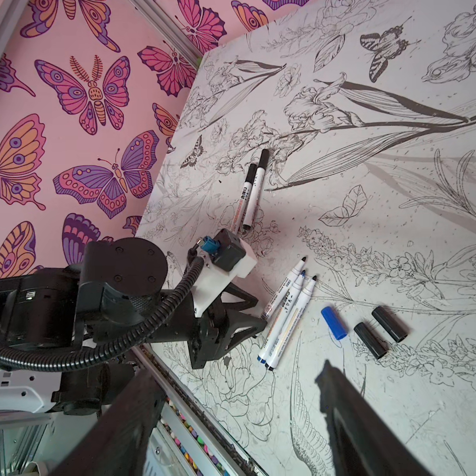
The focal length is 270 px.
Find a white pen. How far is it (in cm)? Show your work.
Pixel: (305, 294)
Edge pixels: (268, 369), (315, 275)
Apparent size = sqrt((315 - 268)^2 + (369 - 275)^2) = 105 px
True size ≈ 12.4 cm
Distance = focal length * true size / apparent size = 270 * 12.4 / 105 = 31.9 cm
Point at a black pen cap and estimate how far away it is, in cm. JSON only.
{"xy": [387, 321], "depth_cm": 27.0}
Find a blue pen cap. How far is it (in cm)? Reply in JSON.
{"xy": [336, 328], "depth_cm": 30.0}
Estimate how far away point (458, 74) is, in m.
0.308
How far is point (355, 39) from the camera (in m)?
0.424
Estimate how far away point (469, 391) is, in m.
0.226
